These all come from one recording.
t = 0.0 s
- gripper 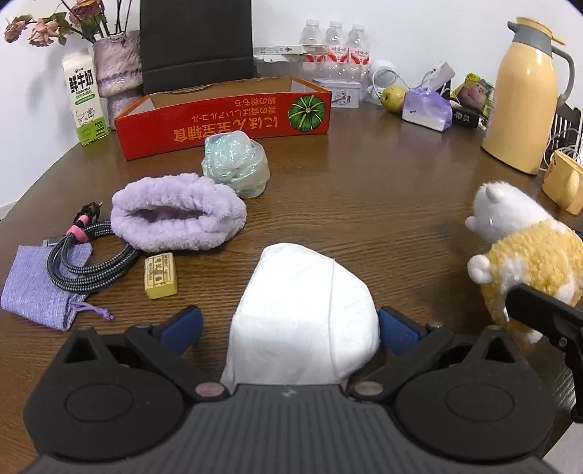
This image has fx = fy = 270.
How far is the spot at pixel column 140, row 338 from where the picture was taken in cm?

Approximately 8.1 cm

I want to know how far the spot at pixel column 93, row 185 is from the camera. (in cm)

Approximately 30.6 cm

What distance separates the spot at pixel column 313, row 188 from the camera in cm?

Approximately 27.9 cm

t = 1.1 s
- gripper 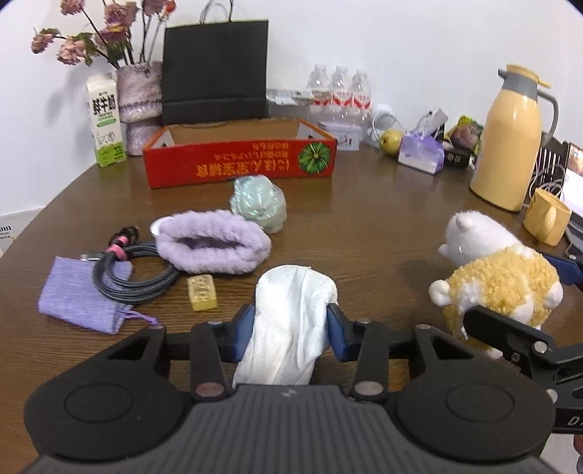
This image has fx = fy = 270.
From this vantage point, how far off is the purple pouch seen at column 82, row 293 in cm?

Approximately 19.4 cm

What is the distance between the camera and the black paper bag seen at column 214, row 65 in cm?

Approximately 52.4 cm

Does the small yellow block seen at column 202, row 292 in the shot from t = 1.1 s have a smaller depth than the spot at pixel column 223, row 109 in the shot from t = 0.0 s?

Yes

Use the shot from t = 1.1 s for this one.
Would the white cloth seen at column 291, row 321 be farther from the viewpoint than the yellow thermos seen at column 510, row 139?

No

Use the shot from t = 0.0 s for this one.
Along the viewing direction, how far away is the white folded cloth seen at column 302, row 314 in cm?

Approximately 14.3 cm

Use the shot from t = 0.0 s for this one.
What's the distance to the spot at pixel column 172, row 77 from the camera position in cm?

Approximately 48.3 cm

